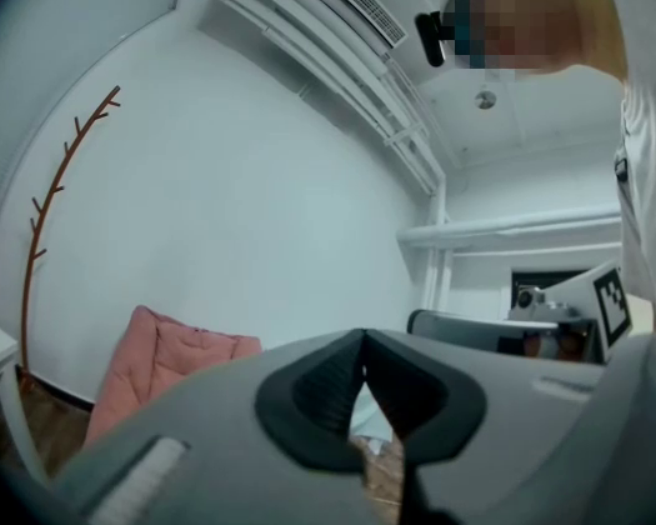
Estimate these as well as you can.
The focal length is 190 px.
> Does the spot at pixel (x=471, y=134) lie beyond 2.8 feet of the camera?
yes
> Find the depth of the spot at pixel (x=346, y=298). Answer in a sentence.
Its depth is about 5.5 feet.
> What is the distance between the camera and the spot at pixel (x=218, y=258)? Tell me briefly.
Around 3.5 feet.
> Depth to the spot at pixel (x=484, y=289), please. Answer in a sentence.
It's roughly 5.3 feet from the lens.
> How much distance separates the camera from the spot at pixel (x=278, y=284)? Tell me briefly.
Maybe 4.3 feet.
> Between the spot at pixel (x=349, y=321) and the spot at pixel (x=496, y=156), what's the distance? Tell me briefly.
About 8.4 feet, straight-line.
